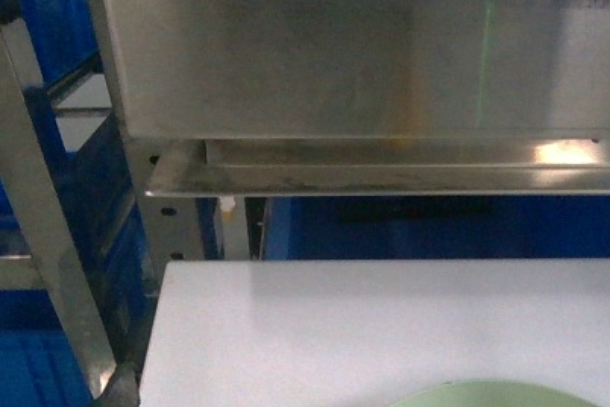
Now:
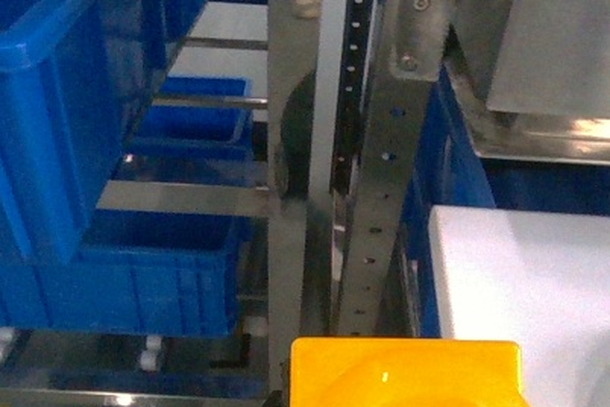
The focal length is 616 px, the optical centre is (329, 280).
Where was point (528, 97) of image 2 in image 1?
[171, 118]
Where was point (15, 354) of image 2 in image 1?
out of view
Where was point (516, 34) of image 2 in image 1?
[121, 39]
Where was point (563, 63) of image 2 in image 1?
[193, 71]
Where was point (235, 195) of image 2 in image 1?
out of view
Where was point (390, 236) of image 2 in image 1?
hidden
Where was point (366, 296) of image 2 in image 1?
hidden
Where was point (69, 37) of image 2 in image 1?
out of view
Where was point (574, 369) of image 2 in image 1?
out of view
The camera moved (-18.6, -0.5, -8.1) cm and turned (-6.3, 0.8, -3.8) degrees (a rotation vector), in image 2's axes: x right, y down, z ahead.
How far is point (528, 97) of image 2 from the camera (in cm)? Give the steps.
In image 1: (171, 118)
Lens distortion: small
Without the rotation = (171, 118) rotated by (6.3, -0.8, 3.8) degrees = (170, 31)
Parallax in x = 170 - 528 = -358 px
Pixels from centre = 170 - 329 = -159 px
Depth = (focal length × move right - pixels from centre × move ahead) / parallax = (616 × (-18.6) - (-159) × (-8.1)) / (-358) = (-11457.6 - 1287.9) / (-358) = -12745.5 / (-358) = 35.6 cm
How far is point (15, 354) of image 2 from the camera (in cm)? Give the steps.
In image 1: out of view, so can't triangulate
Depth by eye ≈ 92.5 cm
